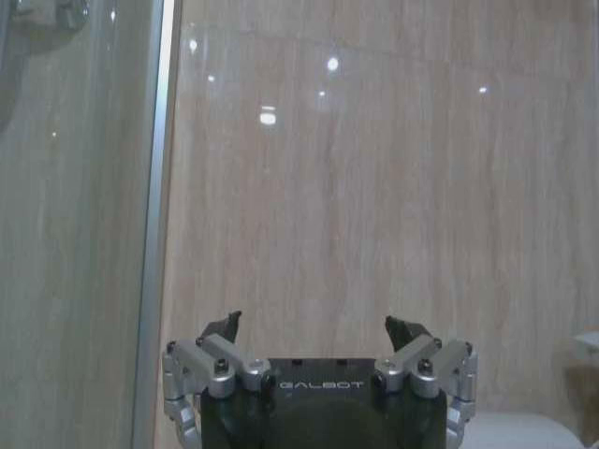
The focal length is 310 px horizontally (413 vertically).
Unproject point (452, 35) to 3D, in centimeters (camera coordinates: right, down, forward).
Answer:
(38.2, -37.1, 75.0)

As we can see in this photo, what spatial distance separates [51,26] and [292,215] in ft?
1.848

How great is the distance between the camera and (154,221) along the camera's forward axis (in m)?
0.567

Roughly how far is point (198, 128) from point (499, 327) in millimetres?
725

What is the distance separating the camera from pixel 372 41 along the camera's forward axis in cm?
72.1

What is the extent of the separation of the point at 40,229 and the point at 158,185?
0.745 feet

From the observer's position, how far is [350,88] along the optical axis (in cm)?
70.3

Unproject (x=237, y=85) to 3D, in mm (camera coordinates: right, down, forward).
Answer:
(-138, -242, 666)

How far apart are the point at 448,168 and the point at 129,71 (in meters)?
0.711

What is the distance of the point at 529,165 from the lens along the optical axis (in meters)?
0.727

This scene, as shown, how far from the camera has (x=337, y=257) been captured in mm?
642

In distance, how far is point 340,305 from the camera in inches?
24.65

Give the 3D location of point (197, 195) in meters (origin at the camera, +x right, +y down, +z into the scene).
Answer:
(-0.210, -0.056, 0.626)

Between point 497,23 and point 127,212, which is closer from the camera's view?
point 127,212

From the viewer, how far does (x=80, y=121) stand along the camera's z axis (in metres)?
0.600

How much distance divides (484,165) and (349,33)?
1.307 ft

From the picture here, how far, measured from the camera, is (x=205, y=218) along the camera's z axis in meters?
0.621

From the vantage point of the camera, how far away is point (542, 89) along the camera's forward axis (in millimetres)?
758

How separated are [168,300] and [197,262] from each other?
0.250 ft
